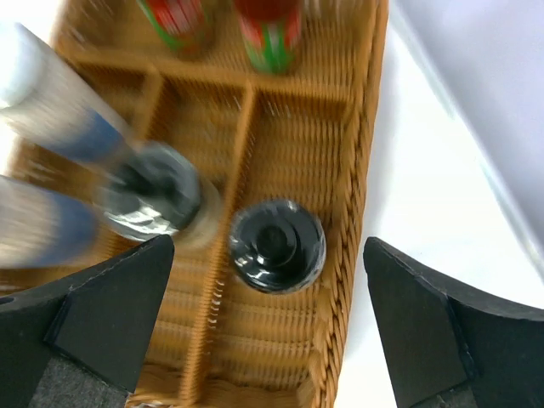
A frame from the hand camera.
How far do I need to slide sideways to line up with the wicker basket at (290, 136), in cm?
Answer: Right: 1.5 centimeters.
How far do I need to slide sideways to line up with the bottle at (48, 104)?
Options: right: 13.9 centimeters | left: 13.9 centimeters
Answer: left: 13.9 centimeters
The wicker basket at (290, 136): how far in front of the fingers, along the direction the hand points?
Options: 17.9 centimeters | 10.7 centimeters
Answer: 17.9 centimeters
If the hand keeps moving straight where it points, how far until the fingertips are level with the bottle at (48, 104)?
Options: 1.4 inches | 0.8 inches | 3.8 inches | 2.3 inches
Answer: 3.8 inches
